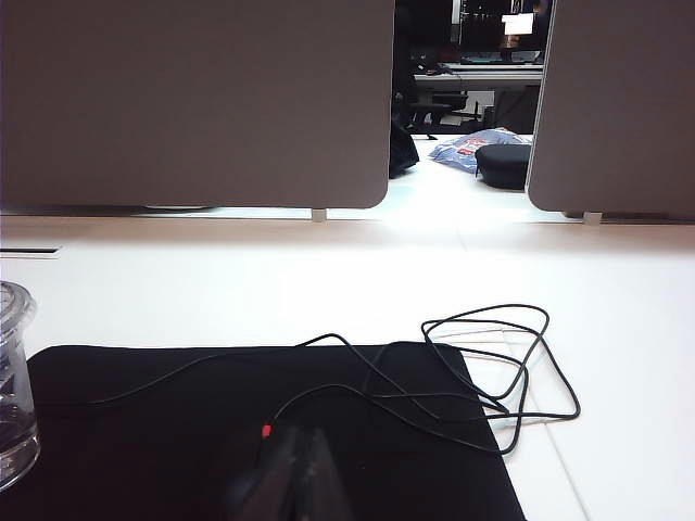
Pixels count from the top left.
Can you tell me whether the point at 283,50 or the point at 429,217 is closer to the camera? point at 283,50
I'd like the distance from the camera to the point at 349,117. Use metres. 0.687
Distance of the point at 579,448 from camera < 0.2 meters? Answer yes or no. no
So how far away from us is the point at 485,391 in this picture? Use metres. 0.391
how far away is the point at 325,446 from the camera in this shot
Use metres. 0.329
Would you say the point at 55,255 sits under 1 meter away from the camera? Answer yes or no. yes
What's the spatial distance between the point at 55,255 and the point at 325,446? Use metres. 0.487
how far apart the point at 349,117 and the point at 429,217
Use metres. 0.205
